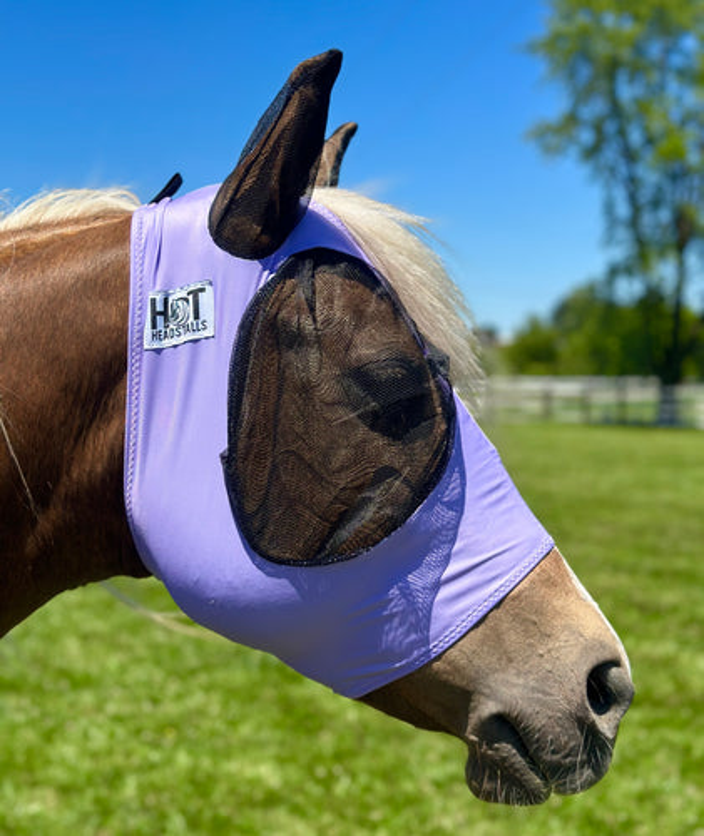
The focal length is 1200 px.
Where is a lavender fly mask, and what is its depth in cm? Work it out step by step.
Position in the image: (306, 435)
Edges: (201, 189), (402, 671)
Span in pixels = √((402 − 201)² + (671 − 189)²) = 522 px
True span ≈ 45.0 cm
Distance = focal length × true span / span in pixels = 1200 × 45.0 / 522 = 103.4 cm
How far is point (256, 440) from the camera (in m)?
1.025
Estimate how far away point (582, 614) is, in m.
1.057
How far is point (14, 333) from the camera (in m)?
1.065
